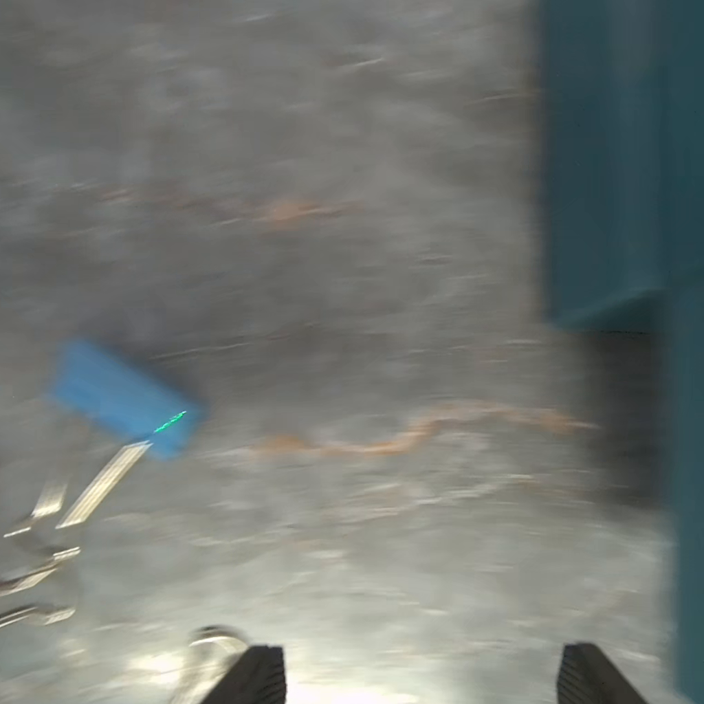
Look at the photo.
How far should you strafe to line up with the blue clip at (117,397)? Measure in cm. Digits only. Positive means left. Answer: 11.5
From the fingertips, how far forward (along the gripper axis) is the blue clip at (117,397)? Measure in cm. Digits only. Answer: 10.0
